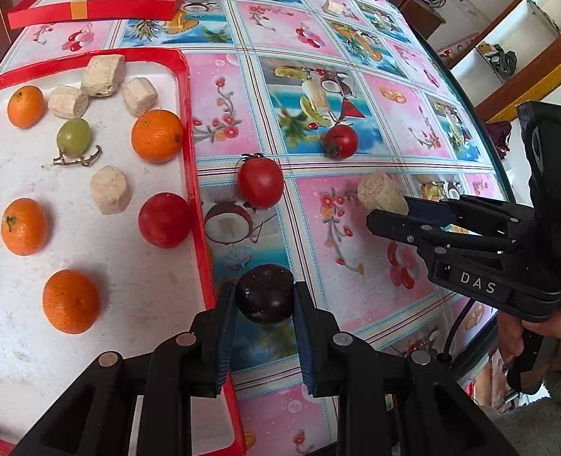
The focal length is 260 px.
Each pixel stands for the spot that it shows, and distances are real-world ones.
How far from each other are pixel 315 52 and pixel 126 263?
310 millimetres

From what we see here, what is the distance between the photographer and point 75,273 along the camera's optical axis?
0.11m

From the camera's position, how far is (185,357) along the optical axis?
0.232 feet

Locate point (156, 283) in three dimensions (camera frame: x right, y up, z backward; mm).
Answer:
(-75, -34, -145)

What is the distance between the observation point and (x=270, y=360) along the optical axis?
0.517 feet

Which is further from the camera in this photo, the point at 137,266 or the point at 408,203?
the point at 408,203

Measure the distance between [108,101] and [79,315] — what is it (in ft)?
0.54

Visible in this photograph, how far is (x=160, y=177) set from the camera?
164 mm

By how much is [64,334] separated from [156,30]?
0.30 meters

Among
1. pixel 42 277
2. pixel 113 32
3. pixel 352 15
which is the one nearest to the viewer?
pixel 42 277

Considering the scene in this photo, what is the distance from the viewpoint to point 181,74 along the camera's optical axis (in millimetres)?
175

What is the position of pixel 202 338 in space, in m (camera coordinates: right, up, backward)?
(-0.026, -0.038, -0.080)

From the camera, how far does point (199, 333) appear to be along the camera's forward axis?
8.3cm

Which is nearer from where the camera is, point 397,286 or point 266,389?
point 266,389

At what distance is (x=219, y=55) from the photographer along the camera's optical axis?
21.9 centimetres

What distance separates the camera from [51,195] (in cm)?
12.7

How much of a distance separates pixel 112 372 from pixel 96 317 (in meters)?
0.07

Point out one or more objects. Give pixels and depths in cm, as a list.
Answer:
- dark plum (264, 293): 11.0 cm
